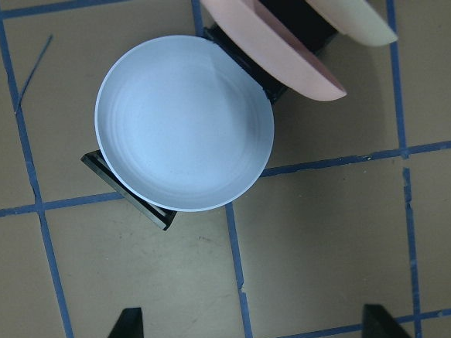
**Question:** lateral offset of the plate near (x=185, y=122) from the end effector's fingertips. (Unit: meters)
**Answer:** Left: 0.060 m.

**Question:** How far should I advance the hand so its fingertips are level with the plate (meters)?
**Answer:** 0.297 m.

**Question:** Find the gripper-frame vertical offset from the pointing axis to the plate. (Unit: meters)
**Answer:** Up: 0.104 m.

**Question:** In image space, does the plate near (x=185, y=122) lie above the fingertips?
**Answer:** Yes.

